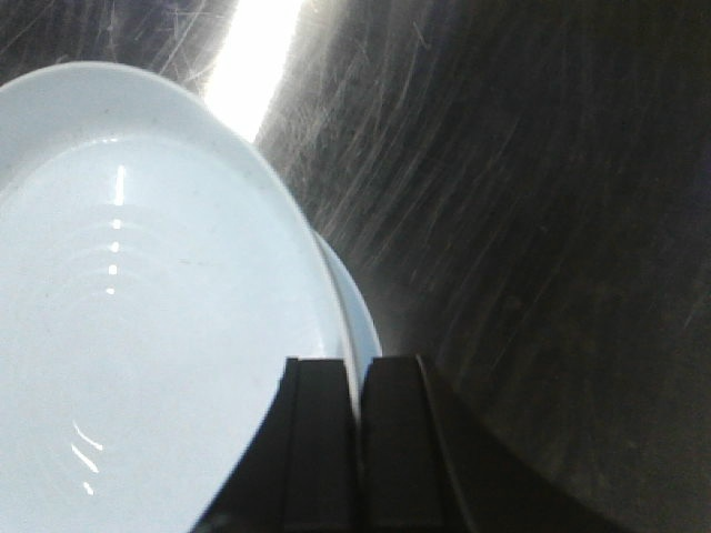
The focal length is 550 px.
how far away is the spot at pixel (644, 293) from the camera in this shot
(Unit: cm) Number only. 19.9
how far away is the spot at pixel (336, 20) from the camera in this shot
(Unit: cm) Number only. 24.3
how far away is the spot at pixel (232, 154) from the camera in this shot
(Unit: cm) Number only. 15.2
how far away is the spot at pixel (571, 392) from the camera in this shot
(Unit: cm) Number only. 19.3
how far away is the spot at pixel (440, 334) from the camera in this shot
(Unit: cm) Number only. 20.4
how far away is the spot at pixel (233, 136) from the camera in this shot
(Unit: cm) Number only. 14.8
